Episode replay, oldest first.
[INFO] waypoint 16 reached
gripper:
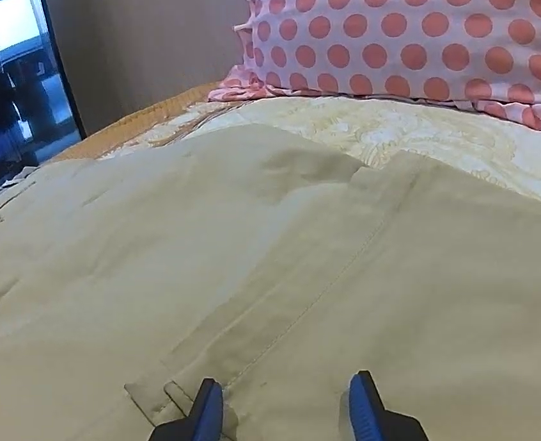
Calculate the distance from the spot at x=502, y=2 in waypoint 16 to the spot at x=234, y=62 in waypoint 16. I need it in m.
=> 0.484 m
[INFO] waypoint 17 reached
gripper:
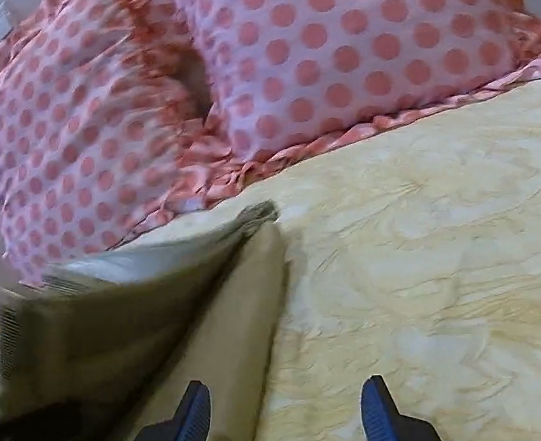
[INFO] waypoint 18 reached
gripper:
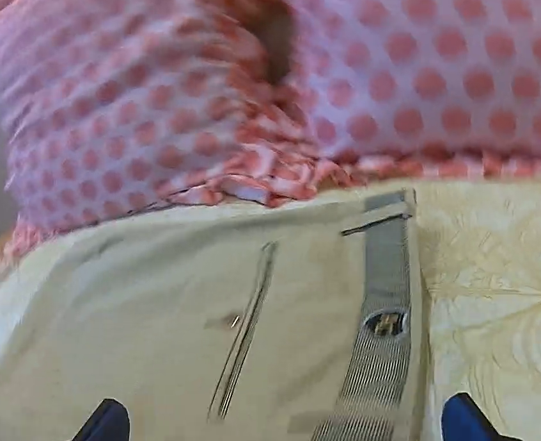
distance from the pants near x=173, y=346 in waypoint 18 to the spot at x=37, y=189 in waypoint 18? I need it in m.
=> 0.382 m
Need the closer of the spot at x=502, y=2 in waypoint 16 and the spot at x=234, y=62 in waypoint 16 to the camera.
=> The spot at x=502, y=2 in waypoint 16
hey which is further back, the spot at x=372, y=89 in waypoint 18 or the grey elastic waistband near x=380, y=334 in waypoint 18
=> The spot at x=372, y=89 in waypoint 18
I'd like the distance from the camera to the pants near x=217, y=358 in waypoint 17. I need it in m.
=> 0.164 m
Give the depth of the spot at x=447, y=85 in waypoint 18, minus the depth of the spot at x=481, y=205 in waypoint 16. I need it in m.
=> 0.122 m
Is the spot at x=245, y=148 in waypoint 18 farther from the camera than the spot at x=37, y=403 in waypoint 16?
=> Yes
